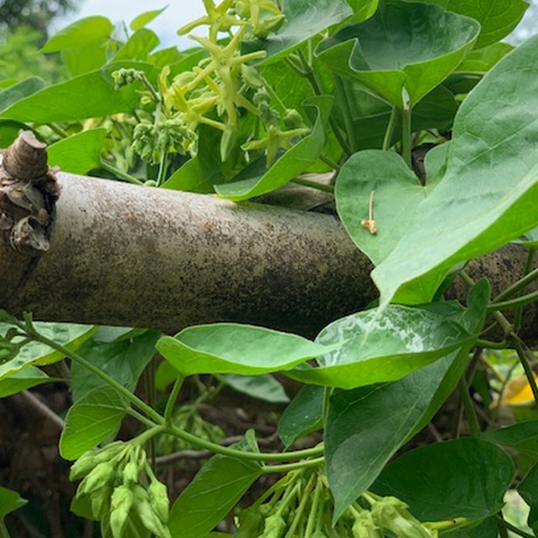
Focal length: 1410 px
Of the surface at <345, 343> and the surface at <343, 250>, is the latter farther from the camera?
Yep.

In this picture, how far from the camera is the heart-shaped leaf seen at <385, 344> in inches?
17.0 in.

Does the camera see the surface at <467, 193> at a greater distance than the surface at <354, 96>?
Nope.

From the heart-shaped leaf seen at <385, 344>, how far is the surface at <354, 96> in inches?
6.7 in.

